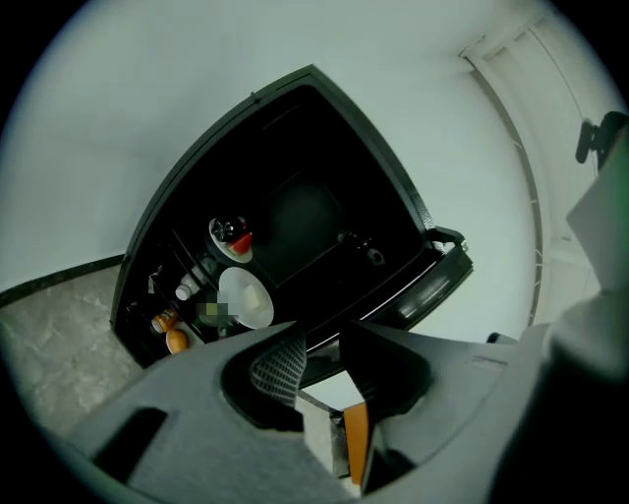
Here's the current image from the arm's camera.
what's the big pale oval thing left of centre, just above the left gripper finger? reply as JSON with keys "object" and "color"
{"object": "dish", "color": "white"}
Is it more than 6 inches from the camera to pixel 427,255? Yes or no?
yes
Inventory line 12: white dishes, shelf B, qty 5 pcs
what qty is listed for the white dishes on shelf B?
The listed quantity is 5 pcs.
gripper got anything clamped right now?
nothing clearly gripped, jaws open
If you measured from the camera, would pixel 411,285 or pixel 296,221 be closer?
That would be pixel 411,285.
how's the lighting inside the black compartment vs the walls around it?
The compartment interior is very dark with little detail, while the surrounding walls are bright.
Which has more distance from the camera: pixel 321,241 or the bowl at 246,297?
That's pixel 321,241.
